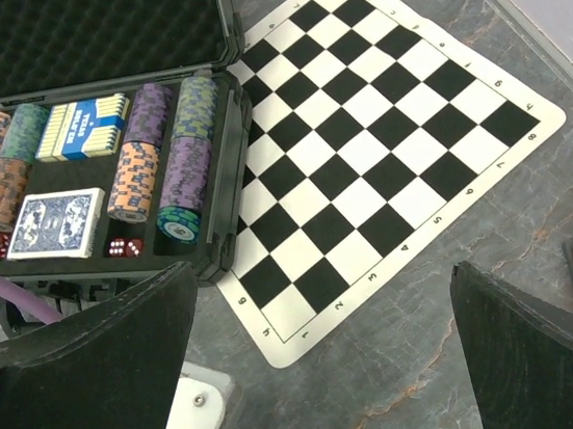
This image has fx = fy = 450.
Is the blue card box near (82,128) left or right of the gripper, and by how much?
Left 24.6 cm.
Estimate the left/right move needed to align the gripper with the blue card deck near (55,222).
Left 25.2 cm.
How far forward is the blue card box near (82,128), measured from the fingertips along where the gripper points?
27.6 cm.
how far in front of the tool tip is the blue card deck near (55,222), along the approach
17.9 cm.
